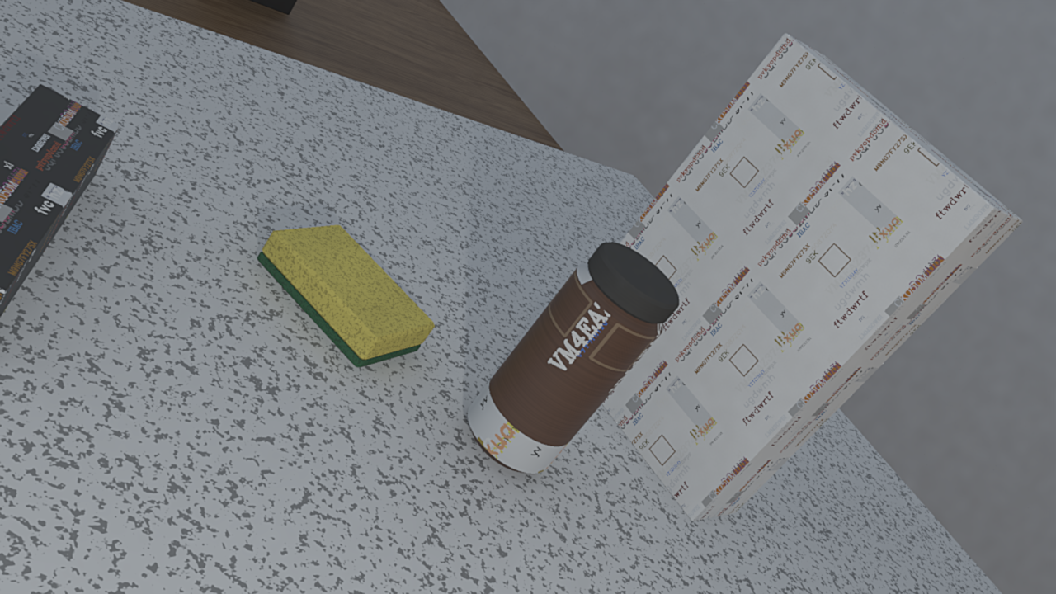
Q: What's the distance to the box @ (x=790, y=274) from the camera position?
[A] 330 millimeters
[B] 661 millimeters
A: B
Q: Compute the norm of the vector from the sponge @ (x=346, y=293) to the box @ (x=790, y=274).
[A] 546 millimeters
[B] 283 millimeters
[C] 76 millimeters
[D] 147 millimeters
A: B
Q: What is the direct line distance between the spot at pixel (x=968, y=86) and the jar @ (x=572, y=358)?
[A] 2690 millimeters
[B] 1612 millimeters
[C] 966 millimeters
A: A
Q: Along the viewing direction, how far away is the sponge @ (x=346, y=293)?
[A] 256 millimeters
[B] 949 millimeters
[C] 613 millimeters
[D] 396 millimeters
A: C
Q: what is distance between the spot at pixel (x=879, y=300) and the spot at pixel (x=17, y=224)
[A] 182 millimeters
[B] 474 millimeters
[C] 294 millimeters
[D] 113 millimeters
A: B
